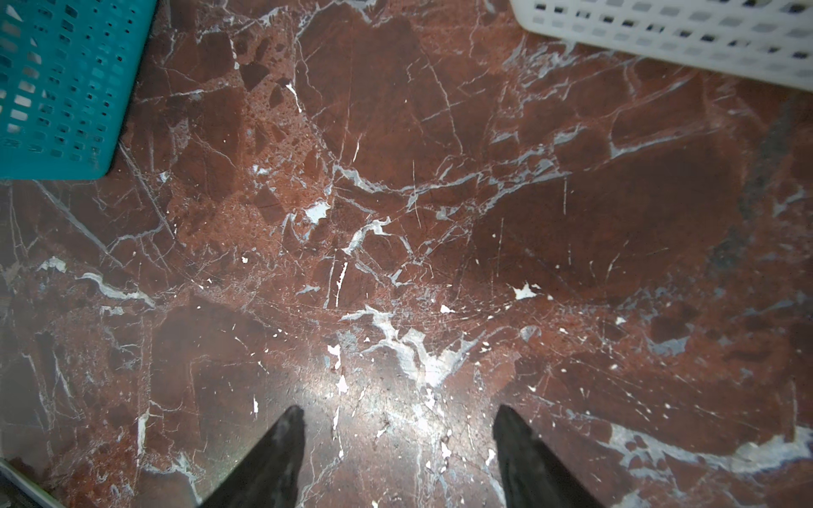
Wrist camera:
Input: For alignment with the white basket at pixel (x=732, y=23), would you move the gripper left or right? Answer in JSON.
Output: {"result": "right"}
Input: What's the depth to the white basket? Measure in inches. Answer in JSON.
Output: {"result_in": 4.6}
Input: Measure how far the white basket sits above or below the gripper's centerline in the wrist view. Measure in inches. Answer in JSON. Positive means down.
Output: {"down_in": -4.5}
